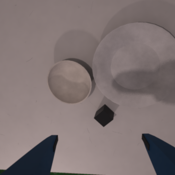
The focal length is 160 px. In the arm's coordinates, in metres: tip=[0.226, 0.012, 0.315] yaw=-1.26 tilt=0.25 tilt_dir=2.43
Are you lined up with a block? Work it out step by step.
Block: at (104, 115)
Going straight down, the gripper lands at: (114, 74)
Offset right in the image ≈ -0.018 m
Offset up in the image ≈ -0.096 m
Image right, in the arm's axes = (cos(yaw), sin(yaw)) = (cos(-1.26), sin(-1.26)) = (0.306, -0.952)
Image up, in the arm's axes = (-sin(yaw), cos(yaw)) = (0.952, 0.306)
Move = offset right × image right + offset up × image up = -0.018 × (0.306, -0.952) + (-0.096) × (0.952, 0.306) = (-0.097, -0.012) m
Target = tip + move = (0.226, 0.012) + (-0.097, -0.012) = (0.129, 0.000) m
Distance to move = √((-0.097)² + (-0.012)²) = 0.098 m
Lined up (within 0.02 m)? 0.098 ≥ 0.02, so no
